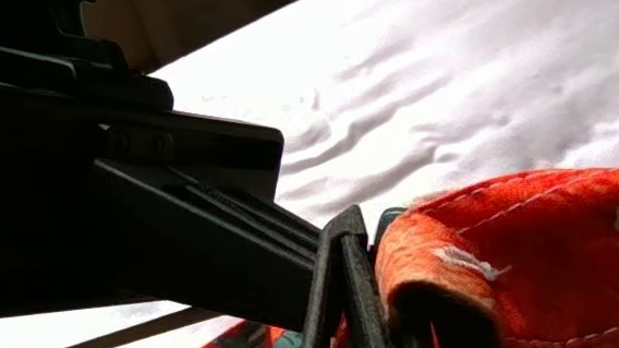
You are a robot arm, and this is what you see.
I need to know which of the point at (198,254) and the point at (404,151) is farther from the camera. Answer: the point at (404,151)
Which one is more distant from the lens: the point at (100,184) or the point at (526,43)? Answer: the point at (526,43)
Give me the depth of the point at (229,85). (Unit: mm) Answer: approximately 733 millimeters
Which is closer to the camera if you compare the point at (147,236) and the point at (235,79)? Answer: the point at (147,236)
